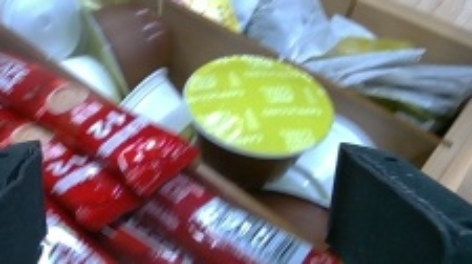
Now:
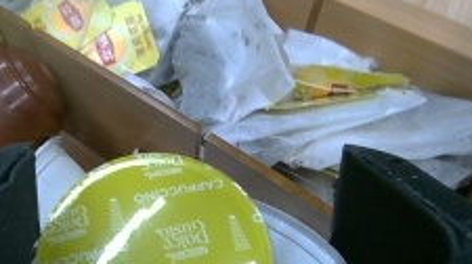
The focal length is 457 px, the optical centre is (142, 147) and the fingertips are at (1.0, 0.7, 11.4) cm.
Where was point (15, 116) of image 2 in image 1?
[149, 45]
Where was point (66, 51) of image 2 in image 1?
[186, 9]
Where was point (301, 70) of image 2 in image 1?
[341, 38]
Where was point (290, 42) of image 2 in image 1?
[334, 24]
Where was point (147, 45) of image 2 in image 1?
[232, 23]
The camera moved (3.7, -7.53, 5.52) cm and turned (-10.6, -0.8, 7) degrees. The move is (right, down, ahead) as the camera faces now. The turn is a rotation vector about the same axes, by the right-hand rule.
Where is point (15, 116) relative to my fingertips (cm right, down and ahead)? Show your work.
In image 1: (149, 45)
Lens distortion: small
Without the rotation = (149, 45) rotated by (10.6, 0.8, -7) degrees = (137, -49)
Disparity in y = -49 − 116 = -165 px
Pixels from centre = -49 − 147 = -196 px
Depth = (focal length × move down − pixels from centre × move ahead) / disparity = (457 × (-7.53) − (-196) × 5.52) / (-165) = (-3441.21 − (-1081.92)) / (-165) = -2359.29 / (-165) = 14.3 cm
Right of the camera = (x − centre x) × depth / focal length = (15 − 142) × 14.3 / 457 = -4.0 cm
Down from the camera = (y − centre y) × depth / focal length = (116 − 147) × 14.3 / 457 = -1.0 cm
From the fingertips = (right, down, depth) − fingertips = (-4.0, -1.0, 14.3) − (1.0, 0.7, 11.4) = (-5.0, -1.7, 2.9) cm
Between the fingers? no
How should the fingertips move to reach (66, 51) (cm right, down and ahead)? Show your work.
In image 1: (186, 9)
Lens distortion: small
Without the rotation = (186, 9) rotated by (10.6, 0.8, -7) degrees = (172, -95)
Disparity in y = -95 − 51 = -146 px
Pixels from centre = -95 − 147 = -242 px
Depth = (focal length × move down − pixels from centre × move ahead) / disparity = (457 × (-7.53) − (-242) × 5.52) / (-146) = (-3441.21 − (-1335.84)) / (-146) = -2105.37 / (-146) = 14.4 cm
Right of the camera = (x − centre x) × depth / focal length = (66 − 142) × 14.4 / 457 = -2.4 cm
Down from the camera = (y − centre y) × depth / focal length = (51 − 147) × 14.4 / 457 = -3.0 cm
From the fingertips = (right, down, depth) − fingertips = (-2.4, -3.0, 14.4) − (1.0, 0.7, 11.4) = (-3.4, -3.7, 3.0) cm
Between the fingers? no
